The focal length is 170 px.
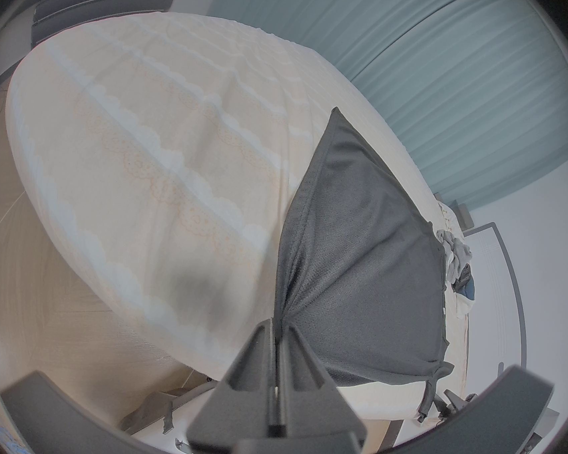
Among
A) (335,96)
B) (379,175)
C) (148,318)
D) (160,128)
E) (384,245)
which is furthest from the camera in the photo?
(335,96)

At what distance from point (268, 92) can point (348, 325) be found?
11.55 inches

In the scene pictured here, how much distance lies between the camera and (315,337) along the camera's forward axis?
118mm

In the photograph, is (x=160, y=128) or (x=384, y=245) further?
(x=384, y=245)

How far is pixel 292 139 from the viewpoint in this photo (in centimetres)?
18.9

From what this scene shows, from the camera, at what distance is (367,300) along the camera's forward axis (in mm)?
160

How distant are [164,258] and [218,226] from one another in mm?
39

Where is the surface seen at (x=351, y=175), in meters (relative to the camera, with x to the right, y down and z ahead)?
(0.092, -0.072, 0.226)

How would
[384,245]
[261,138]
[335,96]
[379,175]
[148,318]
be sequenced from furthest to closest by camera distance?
[335,96] > [379,175] > [384,245] > [261,138] > [148,318]

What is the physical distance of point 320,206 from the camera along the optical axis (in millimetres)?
170

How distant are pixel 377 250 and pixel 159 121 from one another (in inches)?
10.04

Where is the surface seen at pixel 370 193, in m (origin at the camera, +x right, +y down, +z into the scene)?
(0.125, -0.049, 0.234)

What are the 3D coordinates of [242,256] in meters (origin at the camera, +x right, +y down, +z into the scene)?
(-0.027, 0.019, 0.110)

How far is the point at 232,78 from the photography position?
0.175 meters

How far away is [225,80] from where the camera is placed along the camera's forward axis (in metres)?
0.166

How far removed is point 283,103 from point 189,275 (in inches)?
9.37

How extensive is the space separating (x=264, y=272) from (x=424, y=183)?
131.6cm

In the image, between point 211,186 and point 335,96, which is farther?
point 335,96

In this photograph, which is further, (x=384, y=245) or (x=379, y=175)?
(x=379, y=175)

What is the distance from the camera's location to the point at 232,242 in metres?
0.109

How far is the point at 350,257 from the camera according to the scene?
6.40 inches

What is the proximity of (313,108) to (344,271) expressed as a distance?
0.272 meters

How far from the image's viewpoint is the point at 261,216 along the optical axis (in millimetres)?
129
